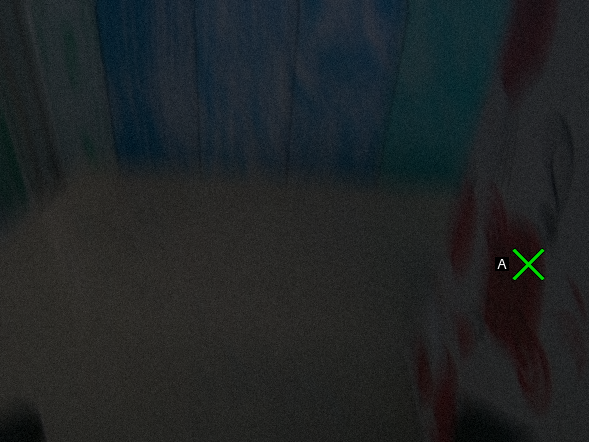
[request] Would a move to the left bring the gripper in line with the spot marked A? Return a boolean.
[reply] False
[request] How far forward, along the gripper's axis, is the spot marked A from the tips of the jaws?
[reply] 3.4 centimeters
